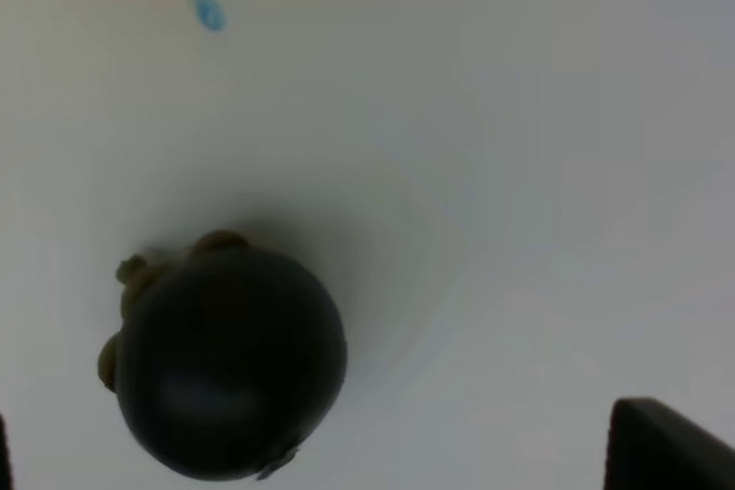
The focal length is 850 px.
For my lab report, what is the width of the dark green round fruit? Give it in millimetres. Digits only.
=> 58
